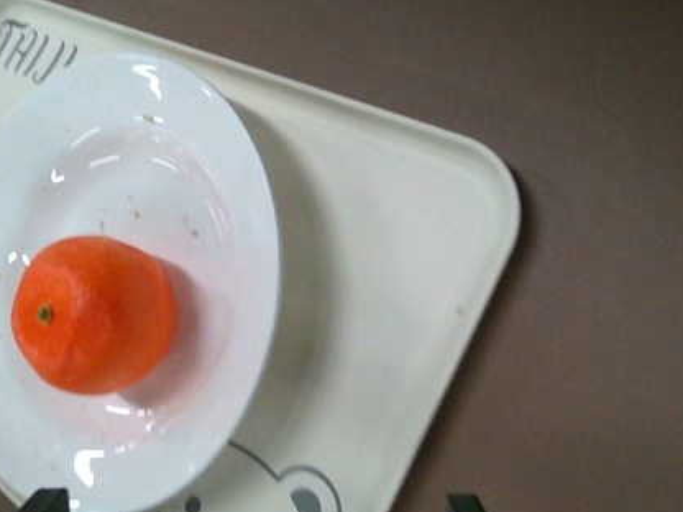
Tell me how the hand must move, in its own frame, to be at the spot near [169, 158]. Left by 2.3 in, up by 4.0 in, forward by 7.4 in.
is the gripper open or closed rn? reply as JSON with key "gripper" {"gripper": "open"}
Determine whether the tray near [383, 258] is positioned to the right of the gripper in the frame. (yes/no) Yes.
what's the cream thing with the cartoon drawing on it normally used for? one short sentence It's normally used for carrying or serving food and dishes.
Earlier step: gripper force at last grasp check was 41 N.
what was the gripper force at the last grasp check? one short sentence The gripper force at the last grasp check was 41 N.
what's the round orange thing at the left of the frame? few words a mandarin or similar citrus fruit
